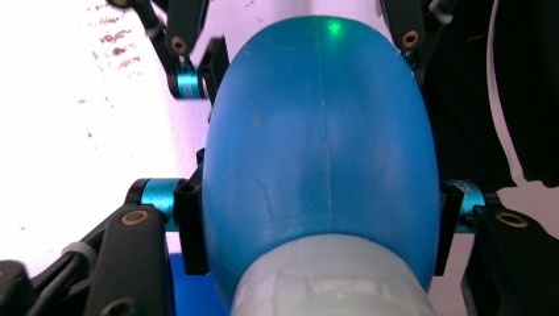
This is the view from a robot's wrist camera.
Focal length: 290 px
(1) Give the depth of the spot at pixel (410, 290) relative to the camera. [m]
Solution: 0.052 m
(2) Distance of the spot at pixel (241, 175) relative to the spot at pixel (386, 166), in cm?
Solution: 3.4 cm
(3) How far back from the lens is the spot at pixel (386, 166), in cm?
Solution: 6.7 cm
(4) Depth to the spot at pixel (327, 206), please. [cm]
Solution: 6.4 cm
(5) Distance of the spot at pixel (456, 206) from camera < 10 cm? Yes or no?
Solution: Yes
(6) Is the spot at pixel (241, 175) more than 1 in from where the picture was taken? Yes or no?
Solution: Yes
